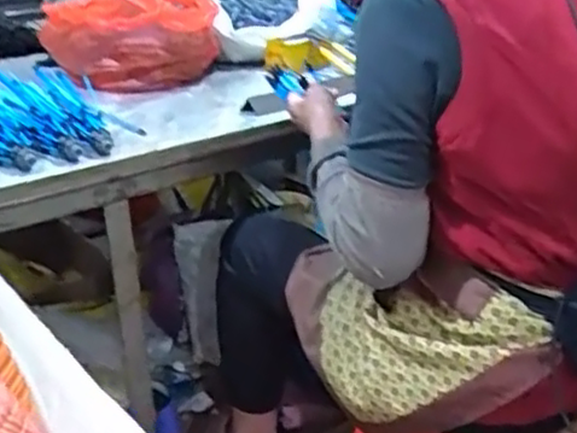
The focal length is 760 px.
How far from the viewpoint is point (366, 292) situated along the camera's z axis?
950 millimetres

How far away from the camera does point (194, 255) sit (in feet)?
4.59

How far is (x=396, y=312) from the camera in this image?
34.90 inches

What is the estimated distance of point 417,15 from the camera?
722mm

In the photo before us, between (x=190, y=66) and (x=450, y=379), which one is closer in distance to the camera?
(x=450, y=379)

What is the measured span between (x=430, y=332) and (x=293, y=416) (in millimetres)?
720

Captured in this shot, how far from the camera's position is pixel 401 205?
77.2cm

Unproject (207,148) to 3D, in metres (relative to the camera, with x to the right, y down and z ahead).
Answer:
(-0.115, -0.095, 1.069)

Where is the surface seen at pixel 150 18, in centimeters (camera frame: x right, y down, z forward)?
(-22.5, -32.2, 123.1)

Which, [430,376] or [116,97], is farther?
[116,97]

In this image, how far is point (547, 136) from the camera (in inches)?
28.12

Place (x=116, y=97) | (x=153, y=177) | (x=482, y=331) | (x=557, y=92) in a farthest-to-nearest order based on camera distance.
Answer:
(x=116, y=97)
(x=153, y=177)
(x=482, y=331)
(x=557, y=92)

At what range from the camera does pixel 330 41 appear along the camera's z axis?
54.58 inches

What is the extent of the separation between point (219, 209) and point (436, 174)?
0.80 meters

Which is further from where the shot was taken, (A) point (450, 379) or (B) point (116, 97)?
(B) point (116, 97)

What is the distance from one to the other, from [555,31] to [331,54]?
683 mm

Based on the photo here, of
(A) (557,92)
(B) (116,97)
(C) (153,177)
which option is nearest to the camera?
(A) (557,92)

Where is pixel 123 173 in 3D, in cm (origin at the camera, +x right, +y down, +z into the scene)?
(-22.3, -5.9, 102.8)

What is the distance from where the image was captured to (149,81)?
1315 mm

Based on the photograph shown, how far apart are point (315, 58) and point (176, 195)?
838 mm

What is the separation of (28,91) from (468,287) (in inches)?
27.03

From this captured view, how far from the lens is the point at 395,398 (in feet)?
2.88

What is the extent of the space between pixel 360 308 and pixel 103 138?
1.357ft
